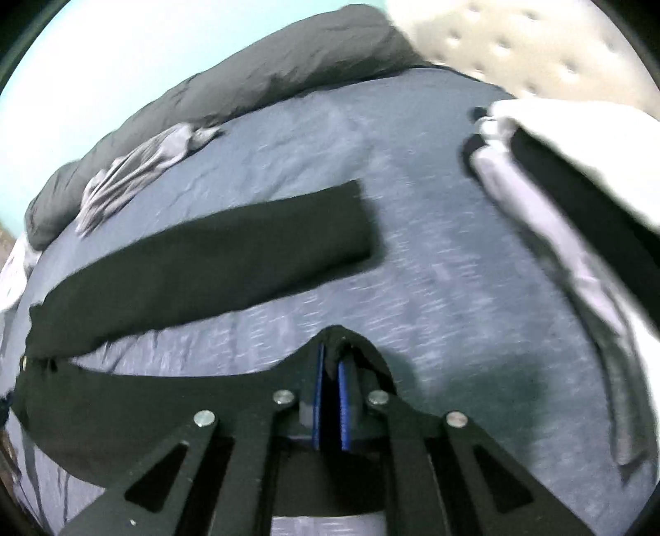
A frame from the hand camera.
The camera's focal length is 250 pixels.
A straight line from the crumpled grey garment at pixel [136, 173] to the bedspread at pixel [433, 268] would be 72.0 cm long.
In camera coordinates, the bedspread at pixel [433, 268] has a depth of 20.1 cm.
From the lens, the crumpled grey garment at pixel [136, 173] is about 48.2 cm away.
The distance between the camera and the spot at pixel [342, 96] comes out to 52.1 cm.
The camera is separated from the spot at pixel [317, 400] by 7.6 cm.
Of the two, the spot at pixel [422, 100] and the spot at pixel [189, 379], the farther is the spot at pixel [422, 100].
